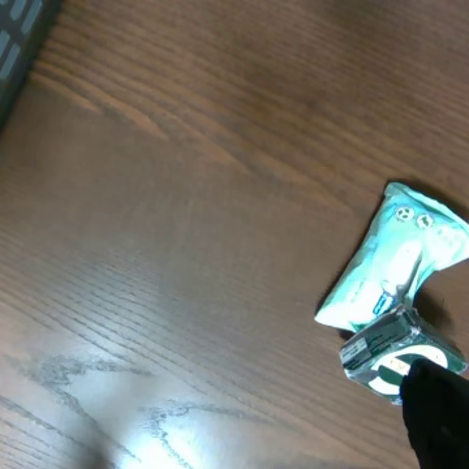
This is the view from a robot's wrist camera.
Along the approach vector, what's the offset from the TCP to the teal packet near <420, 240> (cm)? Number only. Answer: 20.7
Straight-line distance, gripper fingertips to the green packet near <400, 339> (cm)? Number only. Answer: 24.4
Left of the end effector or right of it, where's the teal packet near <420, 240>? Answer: right
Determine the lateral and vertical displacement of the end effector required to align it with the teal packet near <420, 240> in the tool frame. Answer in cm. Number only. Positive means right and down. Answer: 16.8, 6.7
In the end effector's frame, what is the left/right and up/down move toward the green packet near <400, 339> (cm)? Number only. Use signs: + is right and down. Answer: 14.3, 11.9
